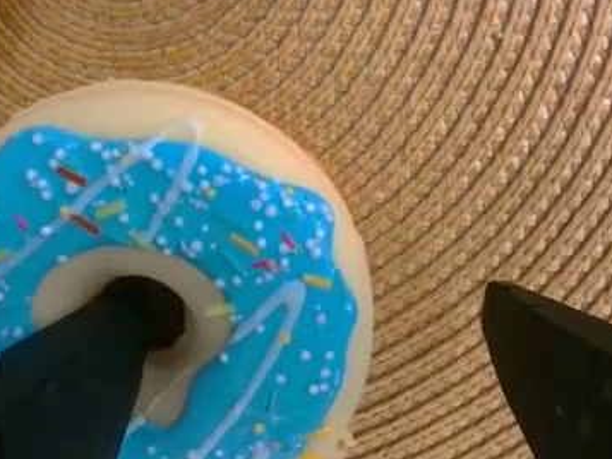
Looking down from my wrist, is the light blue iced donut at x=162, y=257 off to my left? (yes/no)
Yes.
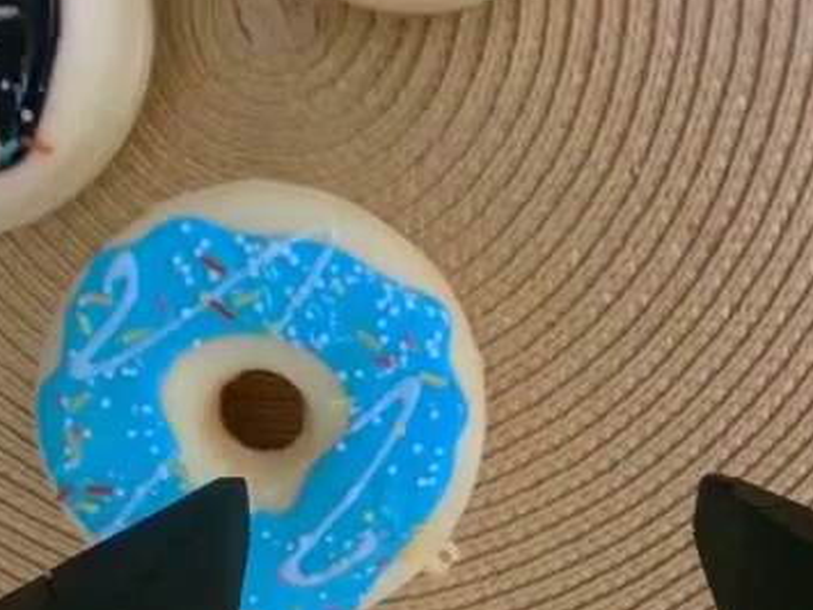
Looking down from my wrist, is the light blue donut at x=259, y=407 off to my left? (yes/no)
Yes.
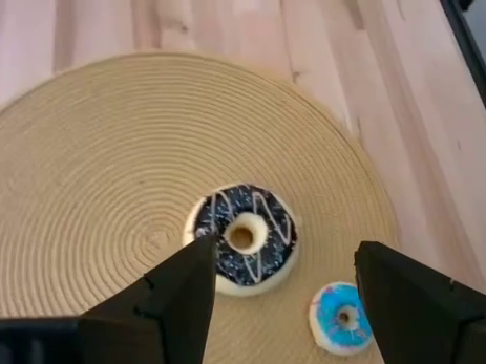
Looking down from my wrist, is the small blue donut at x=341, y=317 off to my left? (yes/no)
No.
